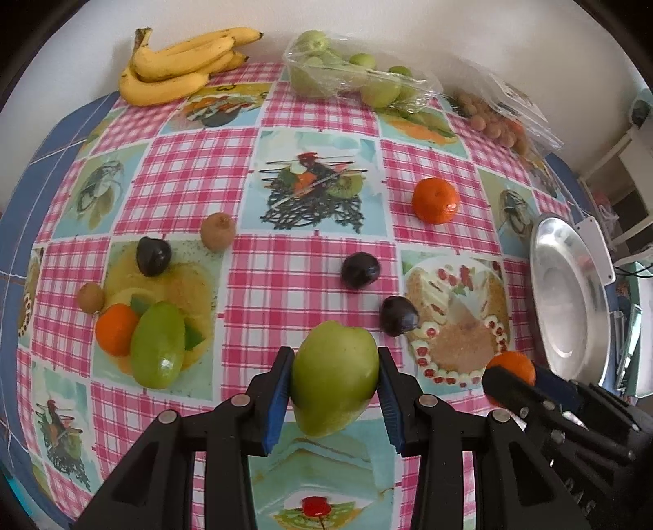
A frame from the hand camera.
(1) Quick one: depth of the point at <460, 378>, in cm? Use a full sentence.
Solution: The camera is separated from the point at <460, 378> by 16.6 centimeters.
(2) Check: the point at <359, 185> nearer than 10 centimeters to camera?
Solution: No
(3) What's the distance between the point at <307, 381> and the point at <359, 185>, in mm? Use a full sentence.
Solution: The straight-line distance between the point at <307, 381> and the point at <359, 185> is 169 millimeters.
